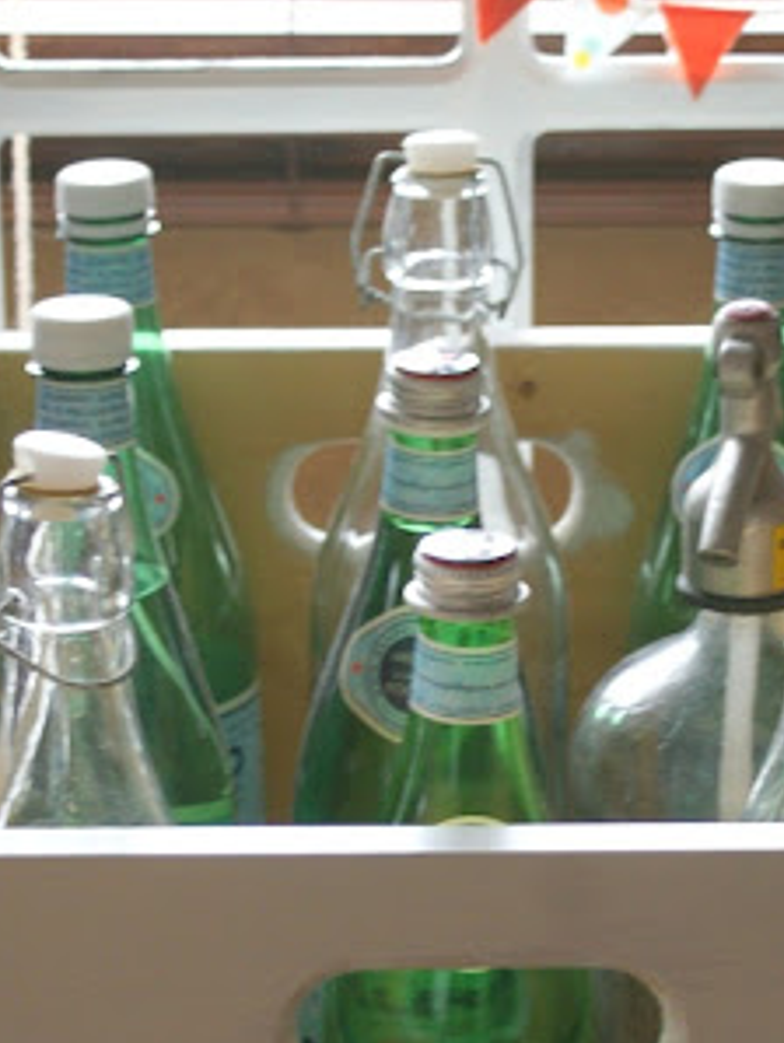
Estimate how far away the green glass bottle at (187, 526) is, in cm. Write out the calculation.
Edge pixels: (90, 156), (242, 821)
Actual span ≈ 23.7 cm
Span in pixels = √((242 − 90)² + (821 − 156)²) = 682 px
Focal length ≈ 3230 px
Distance = focal length × actual span / span in pixels = 3230 × 23.7 / 682 = 112.2 cm
